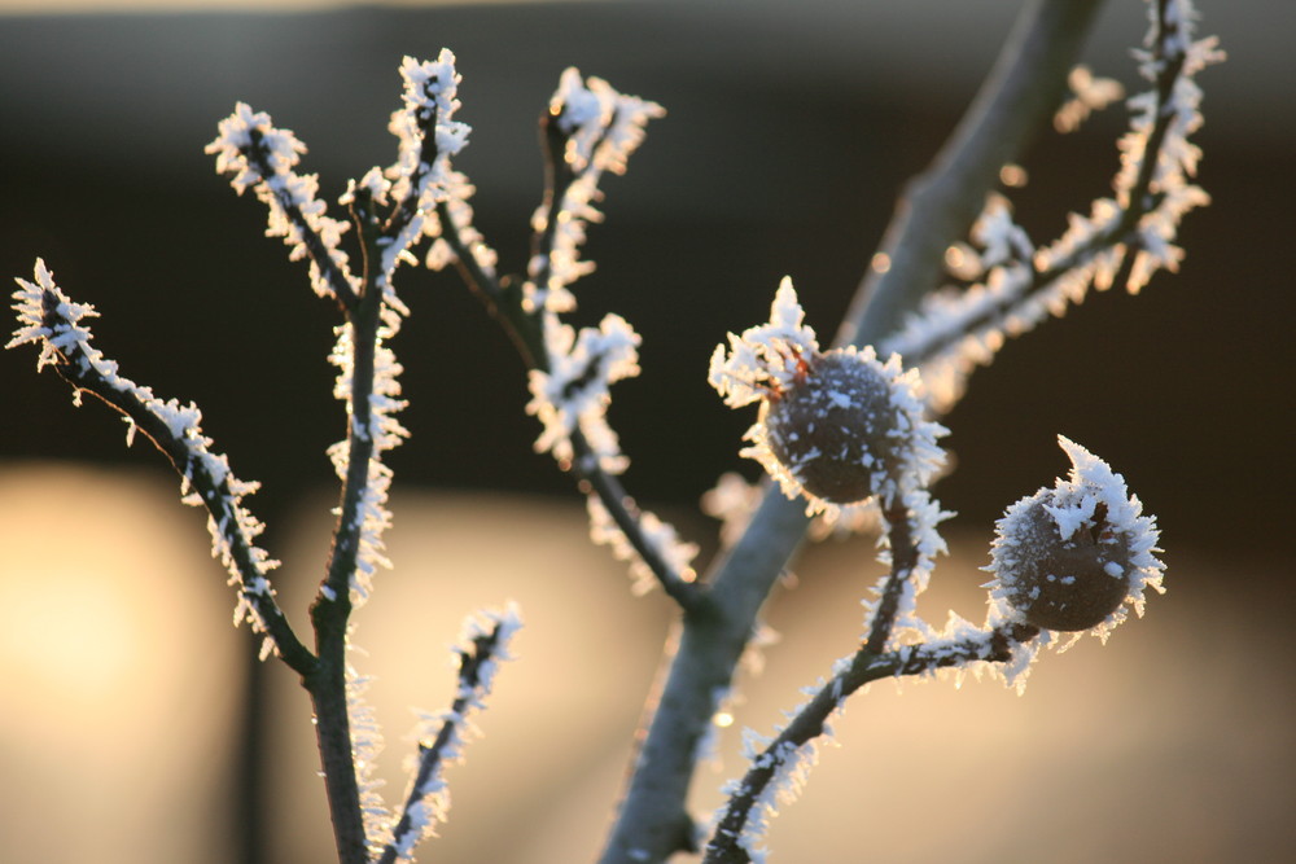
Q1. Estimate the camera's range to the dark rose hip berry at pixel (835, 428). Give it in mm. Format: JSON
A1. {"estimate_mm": 130}

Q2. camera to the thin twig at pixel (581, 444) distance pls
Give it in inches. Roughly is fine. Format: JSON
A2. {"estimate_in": 5}

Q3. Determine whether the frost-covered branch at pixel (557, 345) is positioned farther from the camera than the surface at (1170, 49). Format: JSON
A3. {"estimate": false}

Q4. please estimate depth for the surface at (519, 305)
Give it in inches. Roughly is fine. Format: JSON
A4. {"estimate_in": 6}

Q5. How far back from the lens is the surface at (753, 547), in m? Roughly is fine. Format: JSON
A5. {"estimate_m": 0.17}

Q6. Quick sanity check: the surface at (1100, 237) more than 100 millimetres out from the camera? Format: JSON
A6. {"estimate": true}

